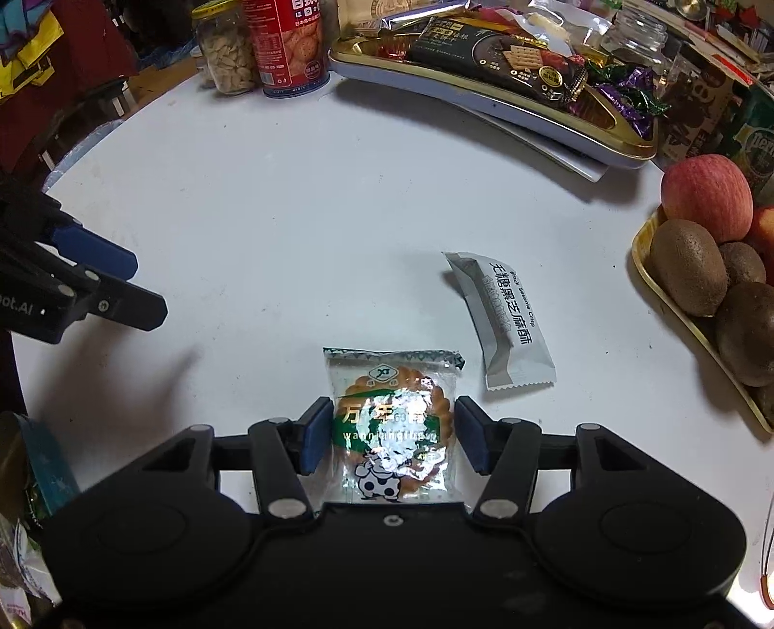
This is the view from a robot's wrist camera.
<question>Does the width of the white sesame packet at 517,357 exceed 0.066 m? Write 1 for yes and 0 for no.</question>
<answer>0</answer>
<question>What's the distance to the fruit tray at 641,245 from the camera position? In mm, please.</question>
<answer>198 mm</answer>
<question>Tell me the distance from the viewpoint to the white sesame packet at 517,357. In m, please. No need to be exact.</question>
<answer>0.16 m</answer>
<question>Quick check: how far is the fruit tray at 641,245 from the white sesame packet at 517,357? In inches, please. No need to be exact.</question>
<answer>5 in</answer>
